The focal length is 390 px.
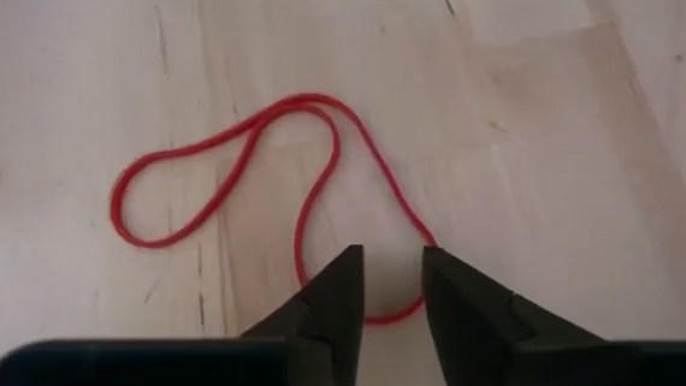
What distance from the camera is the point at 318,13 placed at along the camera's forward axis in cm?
13.9

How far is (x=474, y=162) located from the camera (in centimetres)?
12.0

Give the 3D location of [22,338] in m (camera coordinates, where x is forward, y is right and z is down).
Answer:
(0.120, -0.096, 0.044)

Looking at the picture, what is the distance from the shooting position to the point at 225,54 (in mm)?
138

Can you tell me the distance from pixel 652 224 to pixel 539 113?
0.046 metres

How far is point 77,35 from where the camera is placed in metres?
0.146

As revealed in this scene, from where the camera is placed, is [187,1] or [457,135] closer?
[457,135]

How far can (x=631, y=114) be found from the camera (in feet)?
0.391

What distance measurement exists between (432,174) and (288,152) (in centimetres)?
4.6

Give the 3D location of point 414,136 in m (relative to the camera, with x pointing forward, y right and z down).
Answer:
(0.124, 0.023, -0.018)

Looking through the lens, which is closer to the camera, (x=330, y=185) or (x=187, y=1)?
(x=330, y=185)

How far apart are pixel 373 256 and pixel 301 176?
0.111 ft

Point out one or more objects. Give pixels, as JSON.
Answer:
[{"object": "thin red rubber band", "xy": [238, 170]}]

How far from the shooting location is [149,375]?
36mm

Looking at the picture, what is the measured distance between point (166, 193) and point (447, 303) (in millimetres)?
94

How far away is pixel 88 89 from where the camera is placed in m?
0.140

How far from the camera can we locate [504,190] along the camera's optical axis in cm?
11.7

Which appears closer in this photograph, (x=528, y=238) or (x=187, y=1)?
(x=528, y=238)
